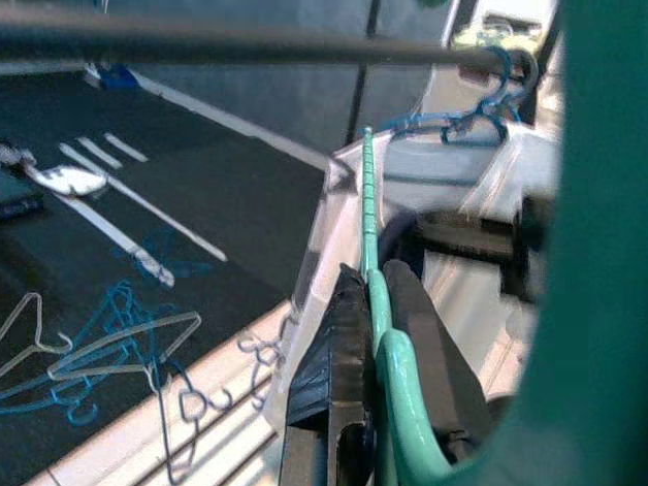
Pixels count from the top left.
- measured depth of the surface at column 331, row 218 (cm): 53.9
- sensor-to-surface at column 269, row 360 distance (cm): 106.4
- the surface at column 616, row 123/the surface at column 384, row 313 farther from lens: surface at column 384, row 313
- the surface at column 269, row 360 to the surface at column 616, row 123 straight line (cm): 106.3
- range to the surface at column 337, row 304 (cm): 9.0
